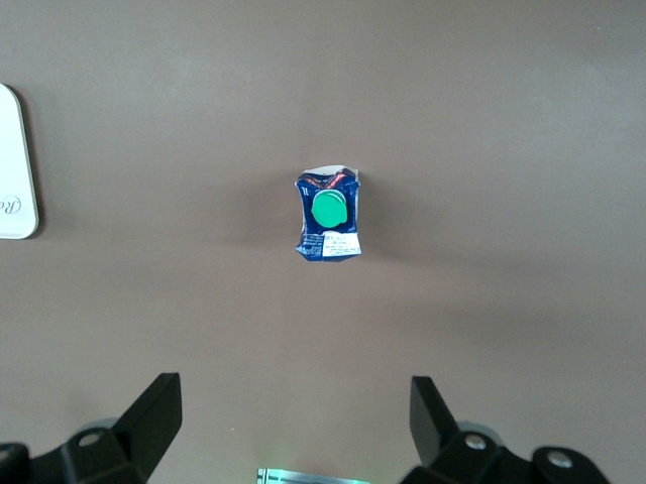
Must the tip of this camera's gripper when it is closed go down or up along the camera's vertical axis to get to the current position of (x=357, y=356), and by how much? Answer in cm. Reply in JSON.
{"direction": "down", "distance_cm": 11.7}

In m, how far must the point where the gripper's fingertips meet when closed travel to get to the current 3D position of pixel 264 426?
0.552

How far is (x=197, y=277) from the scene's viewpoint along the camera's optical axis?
591 mm

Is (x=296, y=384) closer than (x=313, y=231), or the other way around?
(x=313, y=231)

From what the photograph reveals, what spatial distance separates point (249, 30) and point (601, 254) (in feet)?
1.884

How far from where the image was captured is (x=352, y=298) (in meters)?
0.587

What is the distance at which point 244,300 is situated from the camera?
0.596 meters

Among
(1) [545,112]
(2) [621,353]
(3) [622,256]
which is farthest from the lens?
(2) [621,353]

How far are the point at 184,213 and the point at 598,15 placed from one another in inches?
23.60

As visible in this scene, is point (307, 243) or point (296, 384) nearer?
point (307, 243)

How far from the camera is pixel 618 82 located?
49.7cm

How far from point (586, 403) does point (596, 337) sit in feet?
0.380

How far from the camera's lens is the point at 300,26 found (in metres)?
0.499

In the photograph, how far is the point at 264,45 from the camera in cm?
50.7

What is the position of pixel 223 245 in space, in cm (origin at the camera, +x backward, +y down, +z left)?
(-57.6, 0.3, 15.0)

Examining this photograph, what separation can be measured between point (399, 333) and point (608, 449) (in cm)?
40.1

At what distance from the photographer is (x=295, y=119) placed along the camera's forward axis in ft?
1.730

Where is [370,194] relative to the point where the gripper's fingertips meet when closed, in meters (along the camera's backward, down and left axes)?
(-0.384, -0.129, -0.074)

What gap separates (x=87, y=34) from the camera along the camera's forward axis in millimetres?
513

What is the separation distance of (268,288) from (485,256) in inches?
12.60

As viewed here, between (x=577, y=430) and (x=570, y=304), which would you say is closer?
(x=570, y=304)

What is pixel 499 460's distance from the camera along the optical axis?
0.100 metres

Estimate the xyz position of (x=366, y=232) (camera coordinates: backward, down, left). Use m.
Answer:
(-0.561, -0.016, -0.059)

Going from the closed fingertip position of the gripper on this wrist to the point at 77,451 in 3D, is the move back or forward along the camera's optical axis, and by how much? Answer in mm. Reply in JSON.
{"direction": "back", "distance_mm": 63}

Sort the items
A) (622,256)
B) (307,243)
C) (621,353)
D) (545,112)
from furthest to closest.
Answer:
(621,353), (622,256), (545,112), (307,243)

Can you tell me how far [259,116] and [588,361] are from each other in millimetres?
611

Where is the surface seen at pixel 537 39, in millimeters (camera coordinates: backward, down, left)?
(-490, -259, -268)
